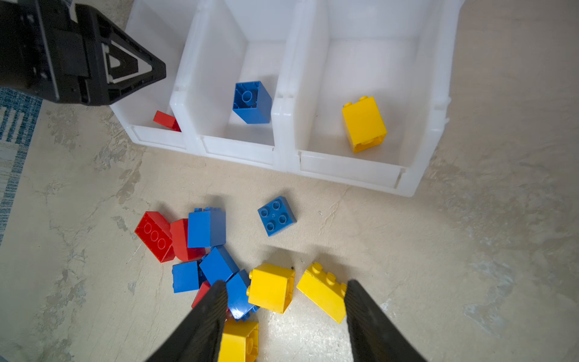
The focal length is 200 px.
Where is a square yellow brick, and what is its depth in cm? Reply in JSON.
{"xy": [270, 287], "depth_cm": 20.9}
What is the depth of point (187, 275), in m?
0.260
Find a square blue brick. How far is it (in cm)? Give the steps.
Position in the image: (276, 216)
Opposite edges: (263, 223), (290, 207)
Size in the image = sqrt((290 - 263)^2 + (223 - 207)^2) = 31 px
Physical size ≈ 3.5 cm
Depth = focal length * physical size / size in the image = 200 * 3.5 / 31 = 22.6 cm
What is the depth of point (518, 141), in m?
0.191
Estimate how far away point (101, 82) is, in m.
0.170
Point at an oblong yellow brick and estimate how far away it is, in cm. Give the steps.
Position in the image: (323, 291)
Opposite edges: (316, 304), (336, 281)
Size in the image = sqrt((336 - 316)^2 + (304 - 281)^2) = 30 px
Physical size ≈ 2.8 cm
Depth = focal length * physical size / size in the image = 200 * 2.8 / 30 = 18.7 cm
